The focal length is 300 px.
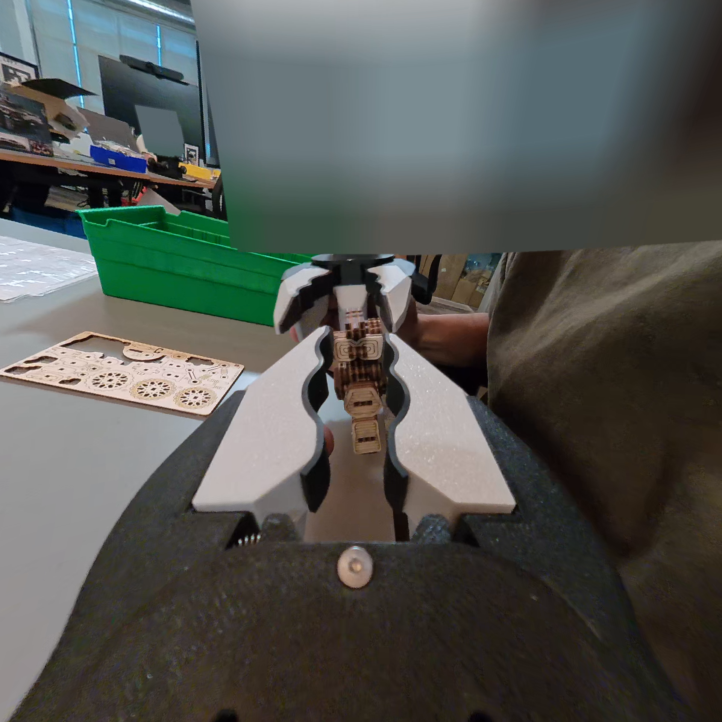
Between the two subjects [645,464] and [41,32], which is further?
[41,32]

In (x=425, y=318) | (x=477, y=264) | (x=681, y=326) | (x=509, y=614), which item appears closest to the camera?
(x=509, y=614)

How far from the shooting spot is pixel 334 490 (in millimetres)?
228

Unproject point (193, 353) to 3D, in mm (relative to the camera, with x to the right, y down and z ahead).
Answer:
(-187, -9, 338)

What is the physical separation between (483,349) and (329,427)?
0.232 m

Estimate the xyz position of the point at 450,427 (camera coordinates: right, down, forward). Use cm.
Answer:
(2.4, 1.8, 8.2)

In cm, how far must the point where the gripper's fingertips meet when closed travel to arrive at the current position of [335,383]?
2.9

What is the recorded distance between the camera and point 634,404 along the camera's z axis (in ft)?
0.508

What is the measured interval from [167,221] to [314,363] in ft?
1.950

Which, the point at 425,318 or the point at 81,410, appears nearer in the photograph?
the point at 81,410

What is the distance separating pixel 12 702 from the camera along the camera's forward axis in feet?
0.365

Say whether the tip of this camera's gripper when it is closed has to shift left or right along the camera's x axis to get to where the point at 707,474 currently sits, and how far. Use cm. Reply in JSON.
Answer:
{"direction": "right", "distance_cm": 13.7}

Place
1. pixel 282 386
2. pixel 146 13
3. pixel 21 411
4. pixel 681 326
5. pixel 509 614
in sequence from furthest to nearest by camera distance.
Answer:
pixel 146 13 → pixel 21 411 → pixel 681 326 → pixel 282 386 → pixel 509 614

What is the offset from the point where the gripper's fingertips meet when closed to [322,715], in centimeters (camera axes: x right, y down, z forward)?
(-0.5, 5.8, -11.6)

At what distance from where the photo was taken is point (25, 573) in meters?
0.143

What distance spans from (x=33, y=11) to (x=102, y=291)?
8.370 meters

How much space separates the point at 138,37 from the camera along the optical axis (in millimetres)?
4984

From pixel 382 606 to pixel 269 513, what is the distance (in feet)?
0.094

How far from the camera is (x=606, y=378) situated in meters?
0.173

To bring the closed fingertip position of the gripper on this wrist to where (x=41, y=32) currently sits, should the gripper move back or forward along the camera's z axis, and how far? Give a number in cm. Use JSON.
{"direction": "forward", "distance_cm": 468.6}

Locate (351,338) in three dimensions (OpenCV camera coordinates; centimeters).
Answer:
(-0.4, -1.1, 14.4)

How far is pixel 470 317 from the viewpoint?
16.03 inches

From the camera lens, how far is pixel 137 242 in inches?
14.59

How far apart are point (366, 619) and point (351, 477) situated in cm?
20.7

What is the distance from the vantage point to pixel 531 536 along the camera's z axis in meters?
0.058

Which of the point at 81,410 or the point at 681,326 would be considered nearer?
the point at 681,326

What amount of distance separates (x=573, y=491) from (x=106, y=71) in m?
7.105
